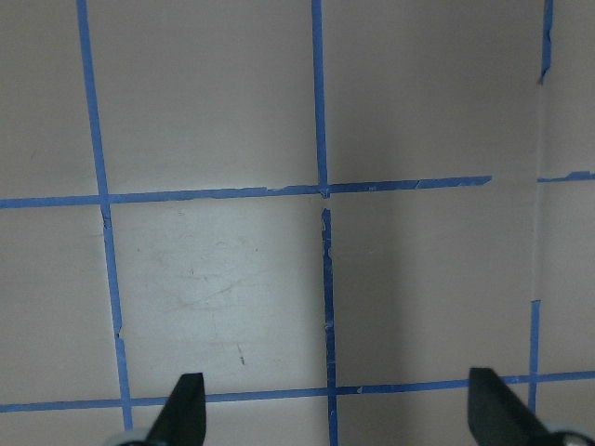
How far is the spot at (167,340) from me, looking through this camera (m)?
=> About 0.489 meters.
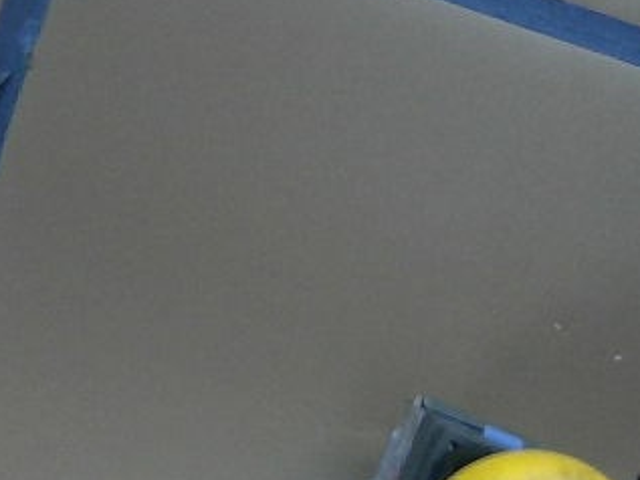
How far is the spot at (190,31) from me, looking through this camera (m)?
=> About 0.219 meters.
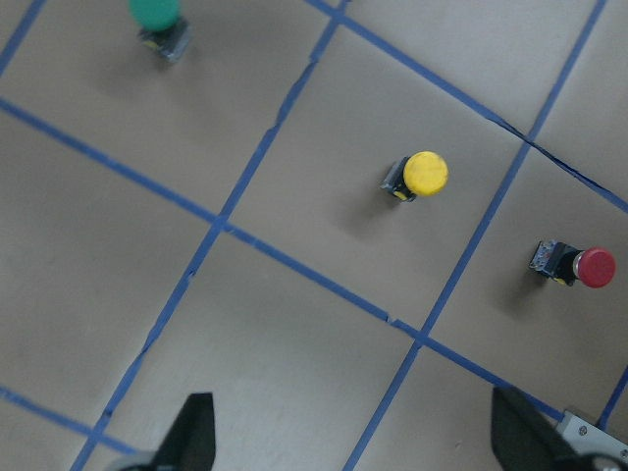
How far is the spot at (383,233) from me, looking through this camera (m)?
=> About 0.462 meters.
